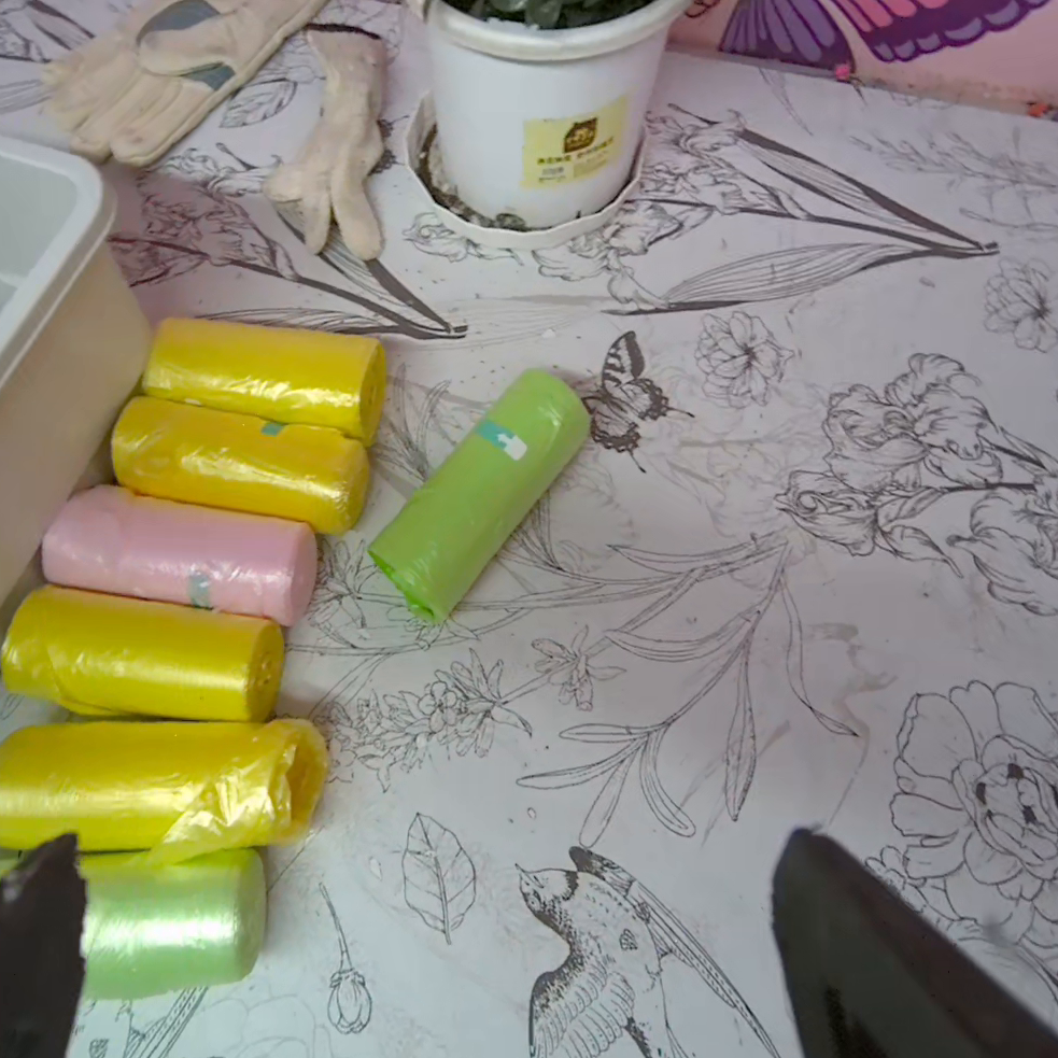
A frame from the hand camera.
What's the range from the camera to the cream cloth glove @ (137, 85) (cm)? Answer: Around 56.4 cm.
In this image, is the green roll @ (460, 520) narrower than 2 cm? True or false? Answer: false
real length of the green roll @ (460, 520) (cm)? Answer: 13.3 cm end to end.
